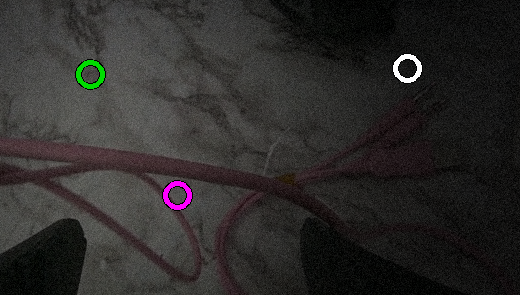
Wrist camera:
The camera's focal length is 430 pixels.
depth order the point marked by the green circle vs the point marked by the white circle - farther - The point marked by the green circle.
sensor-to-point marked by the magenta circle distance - 28 cm.
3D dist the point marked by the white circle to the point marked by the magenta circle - 16 cm.
